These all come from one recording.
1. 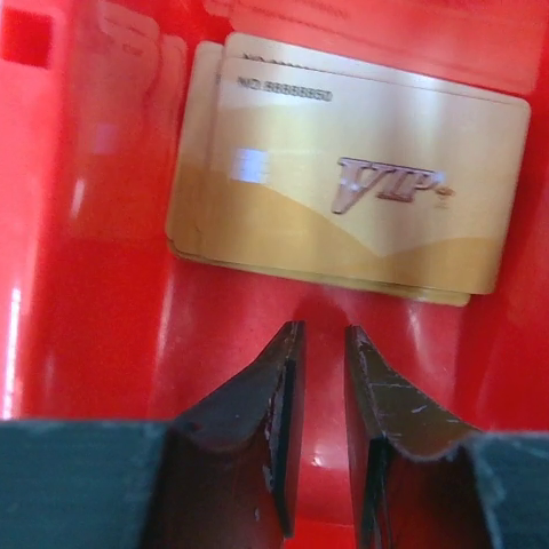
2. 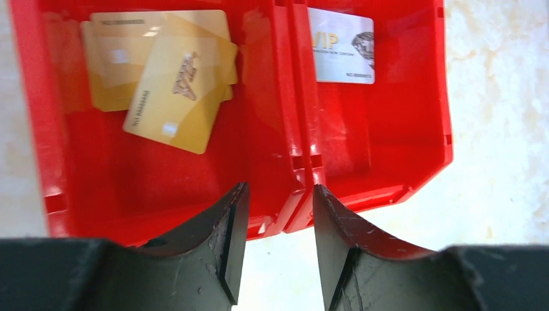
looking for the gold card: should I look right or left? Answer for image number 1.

right

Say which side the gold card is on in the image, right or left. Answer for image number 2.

left

